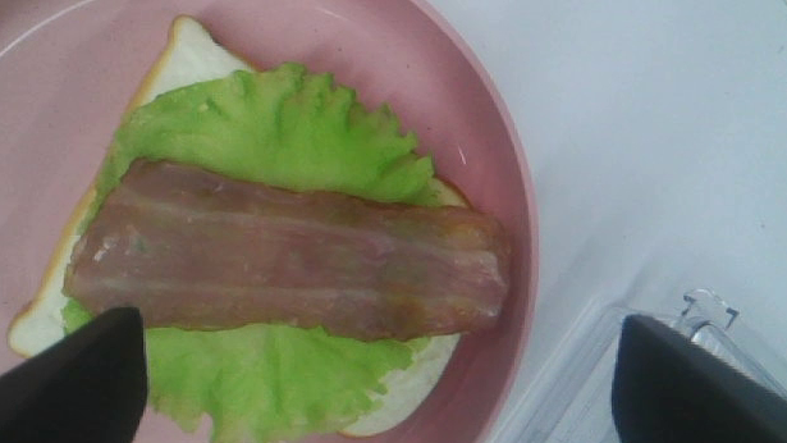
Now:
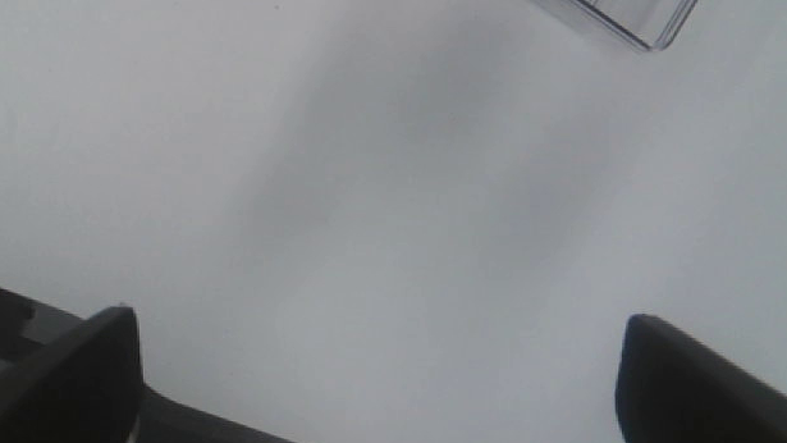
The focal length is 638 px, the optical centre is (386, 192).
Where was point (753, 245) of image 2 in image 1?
out of view
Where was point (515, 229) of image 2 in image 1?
out of view
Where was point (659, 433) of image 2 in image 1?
on the gripper
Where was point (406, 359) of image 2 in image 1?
out of view
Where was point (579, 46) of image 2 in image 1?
out of view
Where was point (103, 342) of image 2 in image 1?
on the gripper
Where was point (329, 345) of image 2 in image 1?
out of view
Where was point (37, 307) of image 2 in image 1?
out of view
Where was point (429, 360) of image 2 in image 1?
out of view
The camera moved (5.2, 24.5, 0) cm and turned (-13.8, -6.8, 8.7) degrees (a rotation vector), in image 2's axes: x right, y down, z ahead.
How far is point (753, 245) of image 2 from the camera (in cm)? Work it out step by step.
Same point in image 1: out of view, so can't triangulate
Depth ≈ 37.9 cm
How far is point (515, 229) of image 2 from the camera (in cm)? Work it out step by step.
Same point in image 1: out of view, so can't triangulate
Depth ≈ 33.5 cm
